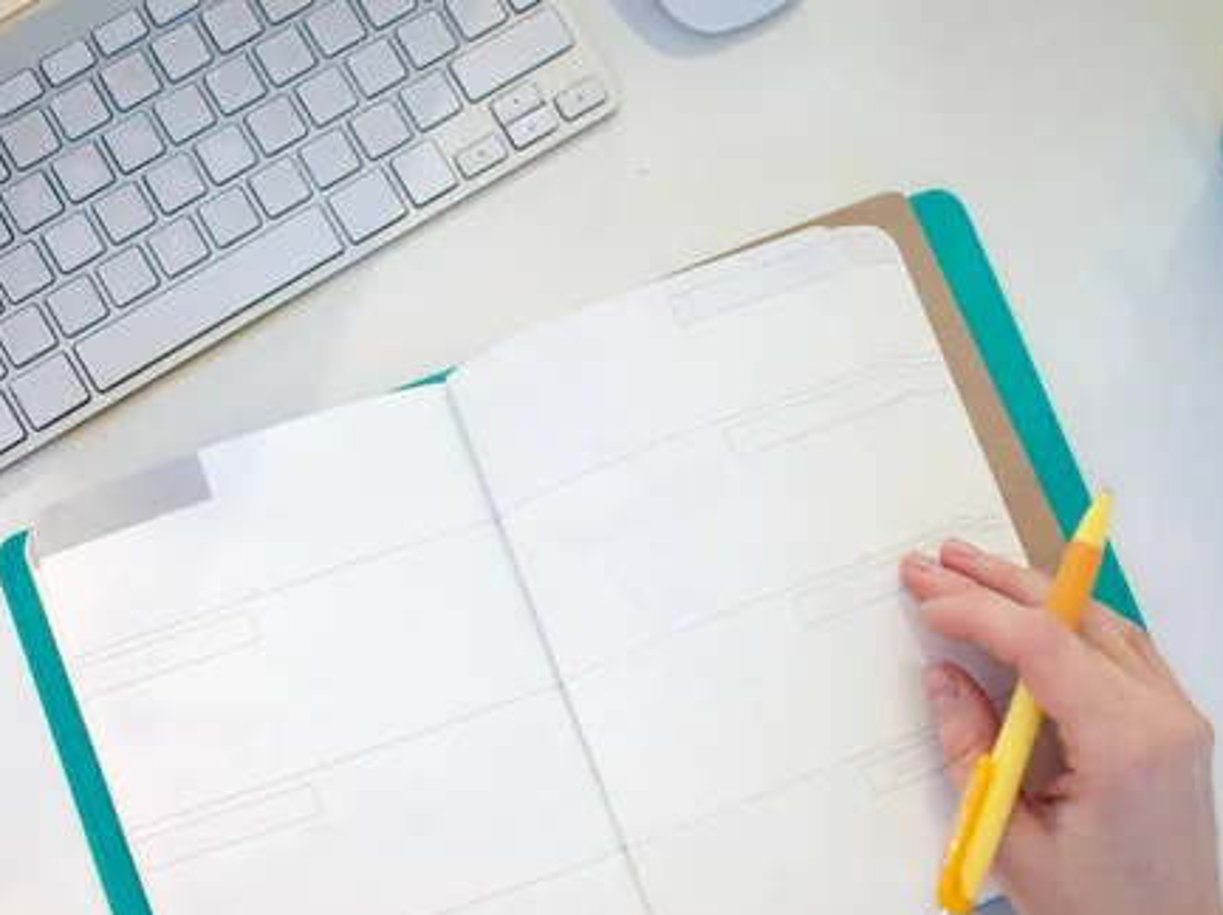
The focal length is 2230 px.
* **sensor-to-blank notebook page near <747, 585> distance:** 68.5 cm
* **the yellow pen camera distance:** 65.4 cm
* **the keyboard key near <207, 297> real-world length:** 9.1 cm
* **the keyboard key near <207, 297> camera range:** 71.1 cm
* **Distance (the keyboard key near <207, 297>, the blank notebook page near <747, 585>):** 19.6 cm
